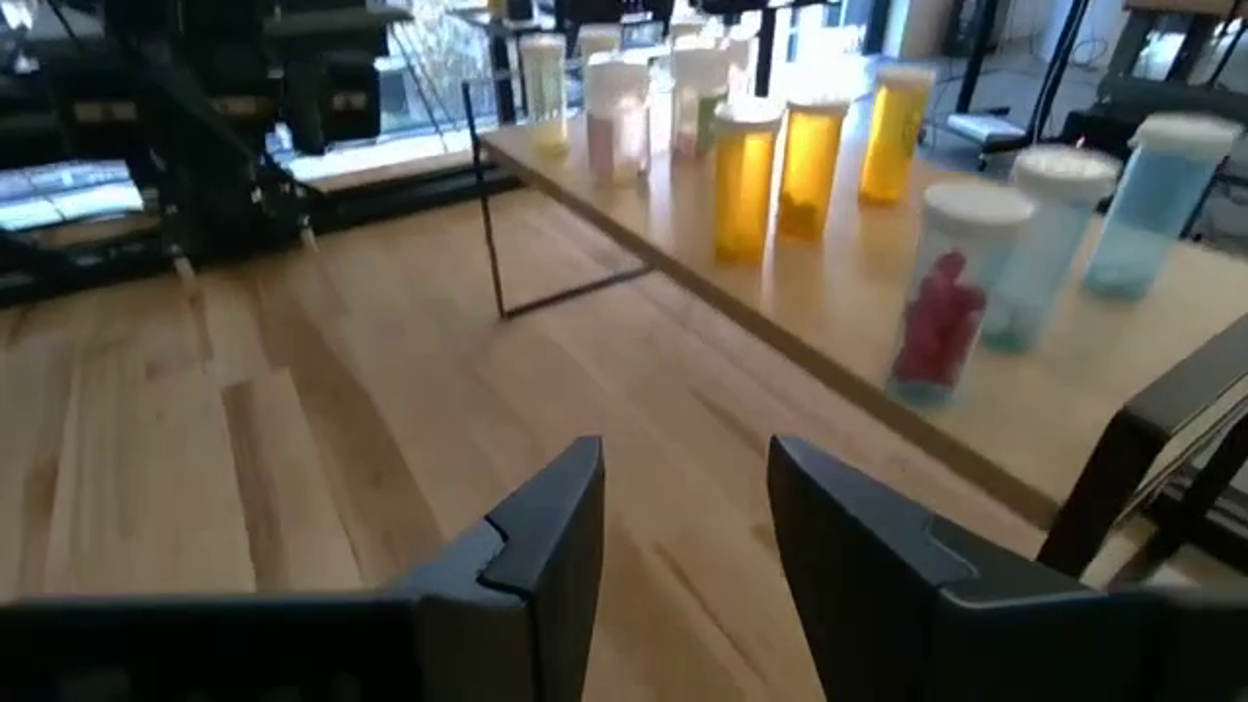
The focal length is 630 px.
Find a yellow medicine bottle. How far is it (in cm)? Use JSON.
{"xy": [747, 116], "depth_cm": 23.0}
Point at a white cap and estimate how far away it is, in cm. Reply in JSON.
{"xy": [1067, 174], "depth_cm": 18.0}
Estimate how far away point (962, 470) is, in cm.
18.0
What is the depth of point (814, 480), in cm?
8.5
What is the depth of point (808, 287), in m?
0.25
